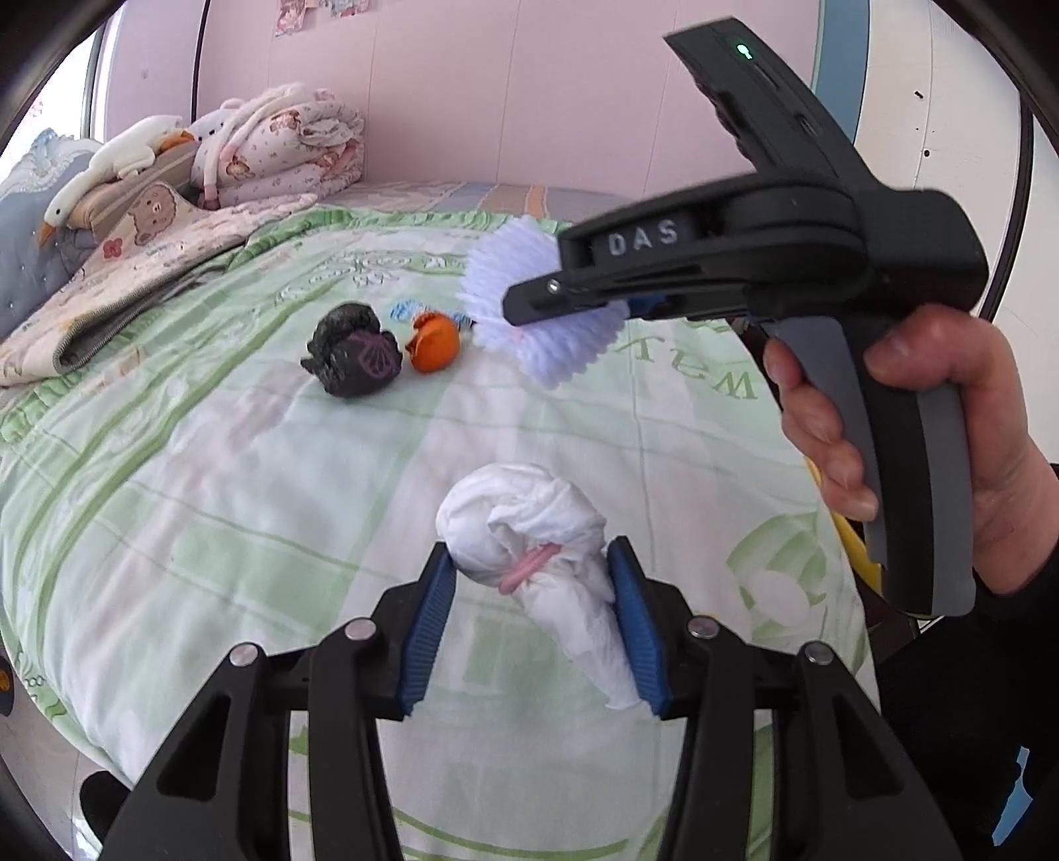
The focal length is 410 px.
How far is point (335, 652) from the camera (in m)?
0.066
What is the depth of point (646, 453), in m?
0.268
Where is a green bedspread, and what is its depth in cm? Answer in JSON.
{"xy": [265, 504], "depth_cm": 20.2}
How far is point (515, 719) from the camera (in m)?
0.139
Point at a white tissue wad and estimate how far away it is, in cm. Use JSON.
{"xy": [523, 524], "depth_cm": 10.9}
